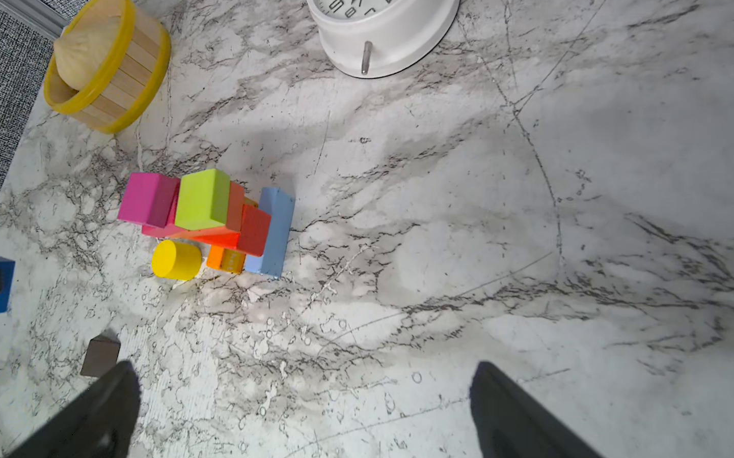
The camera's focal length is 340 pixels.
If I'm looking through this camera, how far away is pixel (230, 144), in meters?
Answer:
0.312 meters.
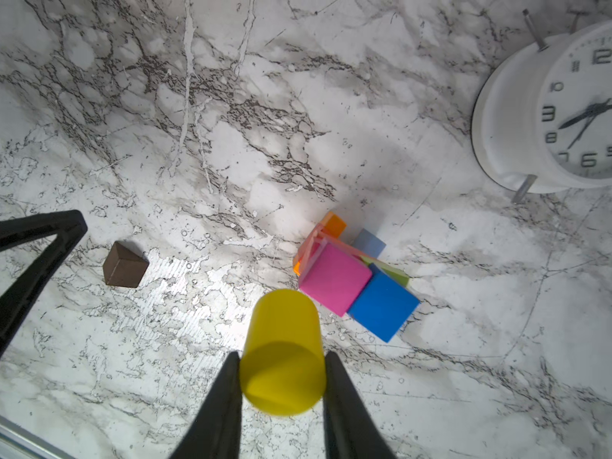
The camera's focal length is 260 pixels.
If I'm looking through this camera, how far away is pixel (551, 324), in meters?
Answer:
0.273 meters.
